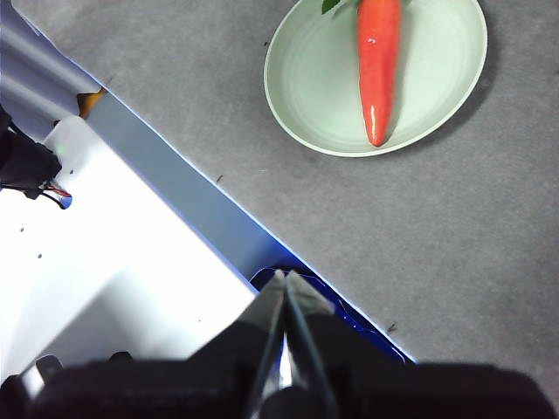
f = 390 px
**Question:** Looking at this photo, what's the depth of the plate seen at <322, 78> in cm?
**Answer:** It's about 39.6 centimeters away.

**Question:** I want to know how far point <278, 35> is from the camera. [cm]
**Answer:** The camera is 39.9 centimeters from point <278, 35>.

